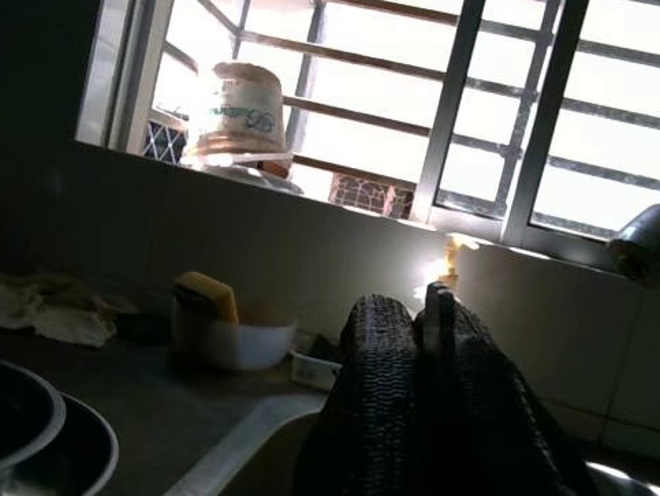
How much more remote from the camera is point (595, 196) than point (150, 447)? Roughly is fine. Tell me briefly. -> About 318 mm.
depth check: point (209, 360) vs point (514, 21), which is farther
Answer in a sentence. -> Point (514, 21) sits farther back.
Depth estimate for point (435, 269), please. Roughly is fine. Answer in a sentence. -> The depth is 643 mm.
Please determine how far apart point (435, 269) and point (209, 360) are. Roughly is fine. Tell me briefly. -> Straight line: 271 mm.
